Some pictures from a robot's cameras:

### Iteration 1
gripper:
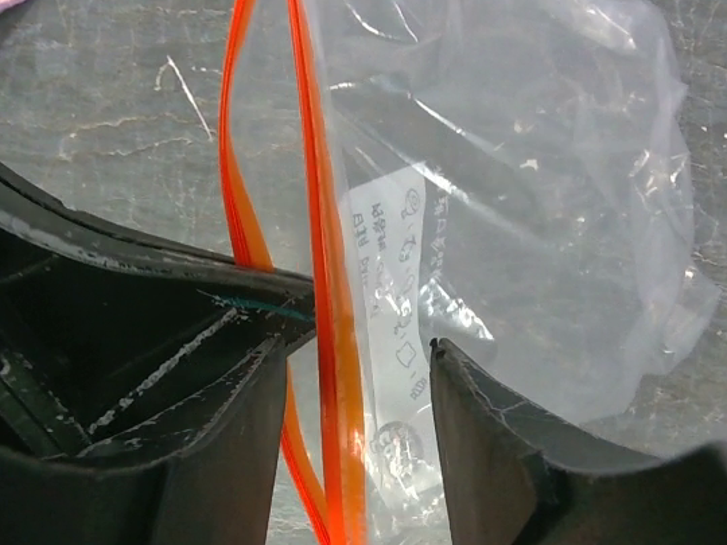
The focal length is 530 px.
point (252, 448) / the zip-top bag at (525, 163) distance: 280 millimetres
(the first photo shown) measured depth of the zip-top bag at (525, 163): 331 millimetres

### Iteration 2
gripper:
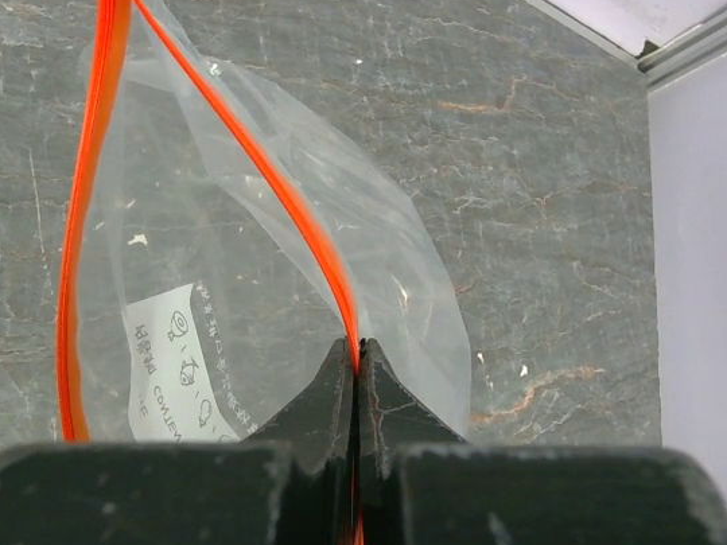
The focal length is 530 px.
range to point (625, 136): 582 millimetres
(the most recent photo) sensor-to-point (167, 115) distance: 350 millimetres
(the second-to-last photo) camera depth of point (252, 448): 101 millimetres
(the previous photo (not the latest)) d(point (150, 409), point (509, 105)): 288 millimetres
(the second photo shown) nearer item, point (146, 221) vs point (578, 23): Point (146, 221)
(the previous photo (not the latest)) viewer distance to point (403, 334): 331 millimetres
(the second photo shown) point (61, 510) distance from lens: 31 millimetres
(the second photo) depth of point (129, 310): 314 millimetres
